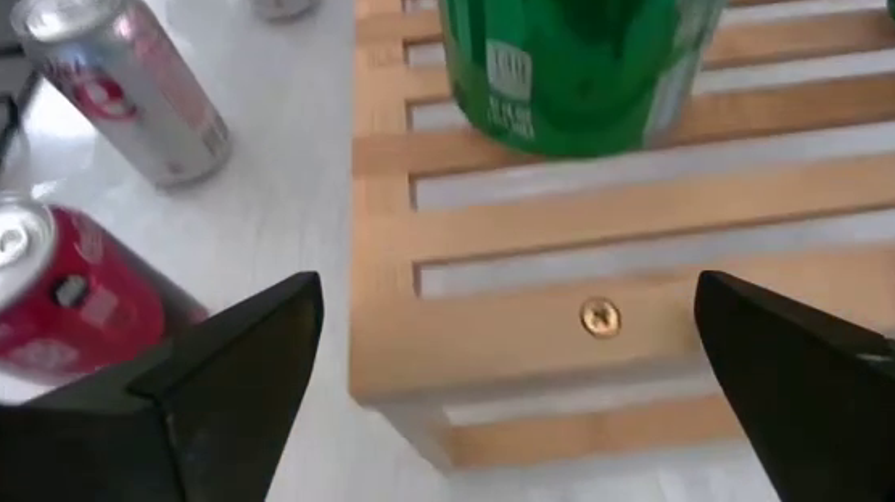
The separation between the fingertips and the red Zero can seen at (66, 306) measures 0.182 m.
